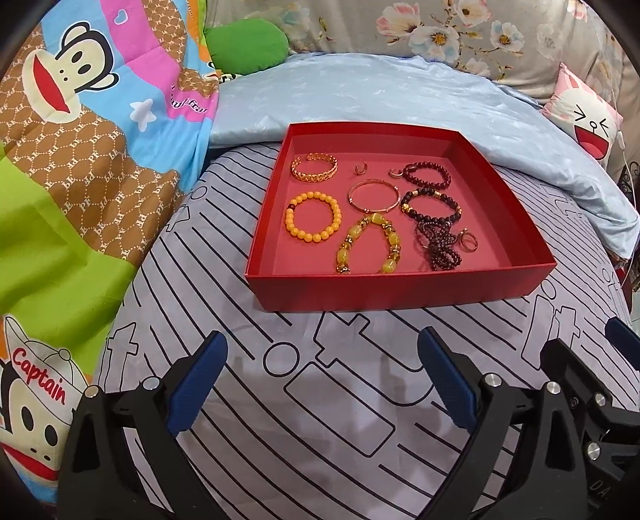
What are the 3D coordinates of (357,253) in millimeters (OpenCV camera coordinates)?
(32, -6, 210)

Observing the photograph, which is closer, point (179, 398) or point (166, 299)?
point (179, 398)

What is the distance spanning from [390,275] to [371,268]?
0.201 ft

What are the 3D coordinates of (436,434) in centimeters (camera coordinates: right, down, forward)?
(7.7, 11.5, 11.9)

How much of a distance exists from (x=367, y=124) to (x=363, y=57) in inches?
29.77

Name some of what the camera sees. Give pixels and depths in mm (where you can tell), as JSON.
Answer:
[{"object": "shallow red box", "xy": [400, 290], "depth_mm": 152}, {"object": "gold chain bracelet", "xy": [314, 166]}, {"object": "green cushion", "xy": [248, 50]}, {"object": "cartoon monkey blanket", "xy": [80, 132]}, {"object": "yellow stone bracelet", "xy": [369, 244]}, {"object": "dark bead strand", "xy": [440, 246]}]

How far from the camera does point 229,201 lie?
0.266m

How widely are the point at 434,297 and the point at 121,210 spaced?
36.0 cm

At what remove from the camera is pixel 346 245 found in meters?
0.207

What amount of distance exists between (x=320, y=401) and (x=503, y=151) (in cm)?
41.3

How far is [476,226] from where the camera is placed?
22.4 centimetres

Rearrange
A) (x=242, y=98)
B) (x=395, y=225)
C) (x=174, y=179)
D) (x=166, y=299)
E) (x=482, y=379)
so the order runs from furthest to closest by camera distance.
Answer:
(x=242, y=98), (x=174, y=179), (x=395, y=225), (x=166, y=299), (x=482, y=379)

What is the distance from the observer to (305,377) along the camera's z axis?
152 mm

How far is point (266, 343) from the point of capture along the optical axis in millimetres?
167

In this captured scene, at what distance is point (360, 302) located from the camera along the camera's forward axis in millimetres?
166

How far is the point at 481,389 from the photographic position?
61mm

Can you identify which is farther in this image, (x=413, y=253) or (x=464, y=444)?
(x=413, y=253)

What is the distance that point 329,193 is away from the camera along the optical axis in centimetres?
26.4
